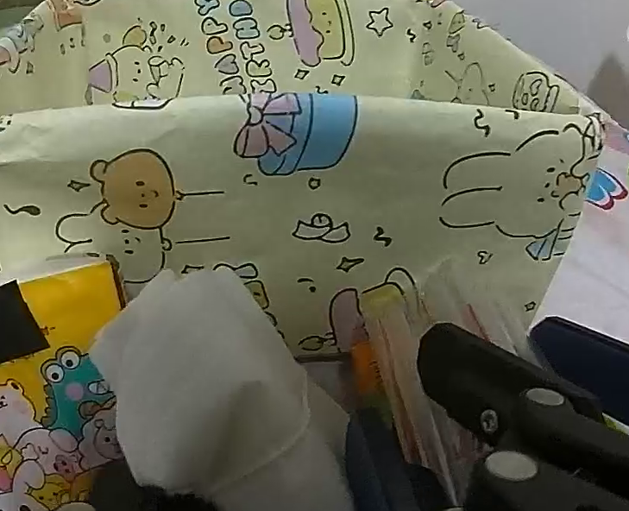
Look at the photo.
The distance between the lens and point (261, 229) is 14 cm.
Relative to point (624, 377), point (524, 158) is further back by 2 cm.
Seen from the camera, point (95, 459) lies at a depth of 12 cm.
Between point (204, 426) and point (34, 361), the more distant from the lens is point (34, 361).
The estimated depth of point (269, 196) from the camera is 13 cm.
distance from point (204, 426) to point (624, 377) is roughly 10 cm
